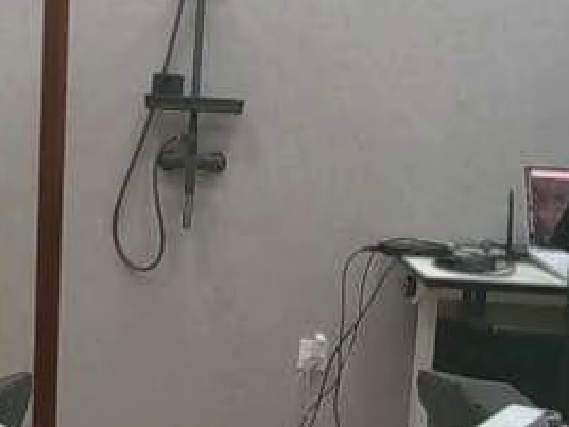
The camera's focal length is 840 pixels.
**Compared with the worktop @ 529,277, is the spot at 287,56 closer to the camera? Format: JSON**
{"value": false}

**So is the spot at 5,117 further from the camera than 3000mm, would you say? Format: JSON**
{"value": false}

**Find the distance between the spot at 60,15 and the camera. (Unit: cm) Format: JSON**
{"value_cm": 159.9}

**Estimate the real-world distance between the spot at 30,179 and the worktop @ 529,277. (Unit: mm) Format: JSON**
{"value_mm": 1409}

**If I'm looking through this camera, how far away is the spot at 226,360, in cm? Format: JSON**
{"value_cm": 256.2}

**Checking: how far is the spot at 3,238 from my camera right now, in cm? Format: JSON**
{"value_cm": 243.4}

